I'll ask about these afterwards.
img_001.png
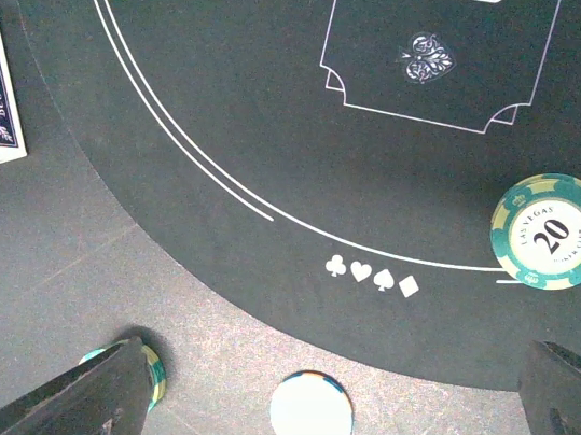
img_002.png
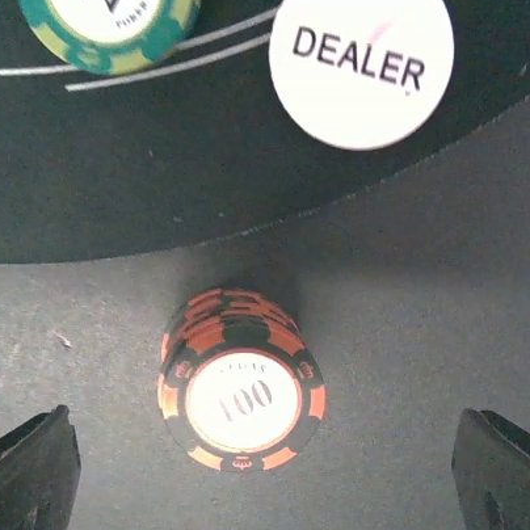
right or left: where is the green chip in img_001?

right

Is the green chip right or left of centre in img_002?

left

